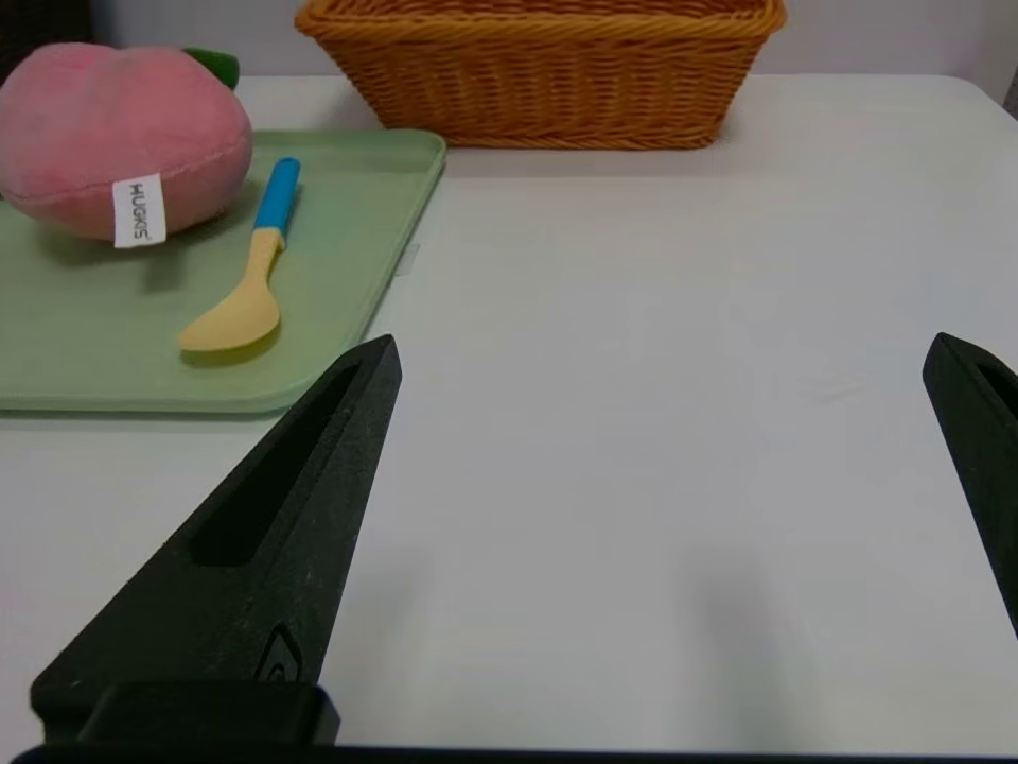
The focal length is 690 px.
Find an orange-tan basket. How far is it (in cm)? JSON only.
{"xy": [543, 79], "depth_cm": 41.7}
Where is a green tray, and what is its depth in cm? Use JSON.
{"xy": [42, 351], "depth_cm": 29.8}
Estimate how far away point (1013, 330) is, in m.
0.304
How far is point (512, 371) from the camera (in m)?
0.286
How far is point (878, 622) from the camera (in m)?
0.199
